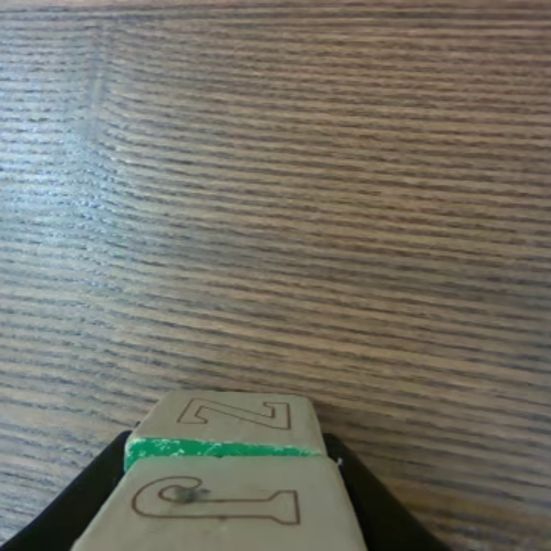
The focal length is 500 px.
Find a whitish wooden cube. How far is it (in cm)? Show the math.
Location: (228, 504)
Opposite edges: (106, 503), (349, 503)
Size in the image = 349 - 106 = 243 px
Actual size ≈ 3.0 cm
Depth = focal length · actual size / size in the image = 500 · 3.0 / 243 = 6.2 cm
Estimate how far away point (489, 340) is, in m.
0.098
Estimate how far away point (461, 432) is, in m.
0.099
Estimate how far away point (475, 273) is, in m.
0.098
